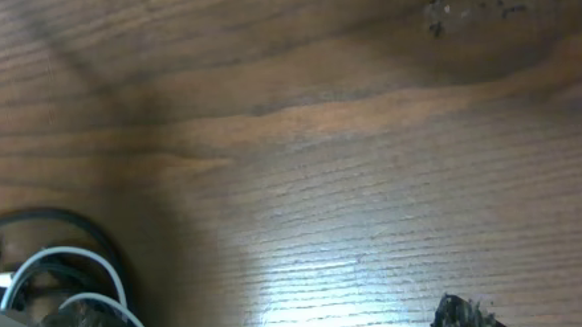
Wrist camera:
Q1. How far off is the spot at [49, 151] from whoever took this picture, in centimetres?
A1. 24.0 centimetres

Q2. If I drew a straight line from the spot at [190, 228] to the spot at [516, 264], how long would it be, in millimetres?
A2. 152 millimetres

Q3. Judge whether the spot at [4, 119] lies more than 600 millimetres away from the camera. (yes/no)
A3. No

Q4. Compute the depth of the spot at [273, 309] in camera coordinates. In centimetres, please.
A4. 21.3 centimetres

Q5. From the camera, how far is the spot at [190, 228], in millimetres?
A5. 221 millimetres

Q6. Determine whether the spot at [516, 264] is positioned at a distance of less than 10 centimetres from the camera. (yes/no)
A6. No

